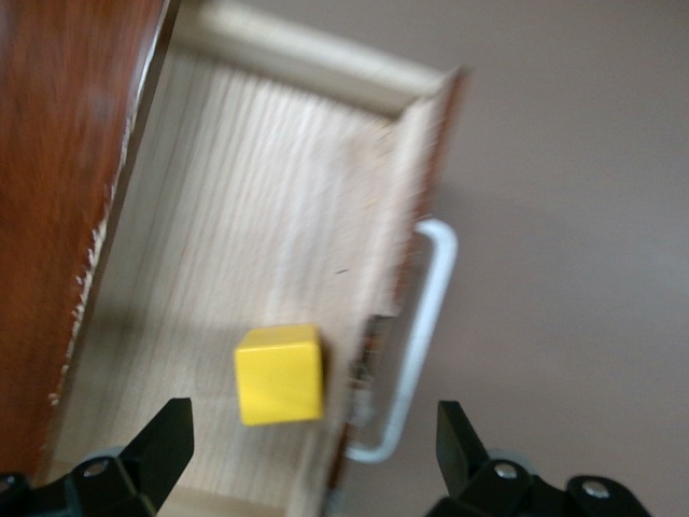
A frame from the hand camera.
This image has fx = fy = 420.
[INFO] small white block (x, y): No small white block visible.
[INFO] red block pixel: Not found.
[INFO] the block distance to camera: 24.8cm.
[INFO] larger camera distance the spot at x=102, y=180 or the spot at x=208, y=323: The spot at x=208, y=323.
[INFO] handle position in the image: x=419, y=334
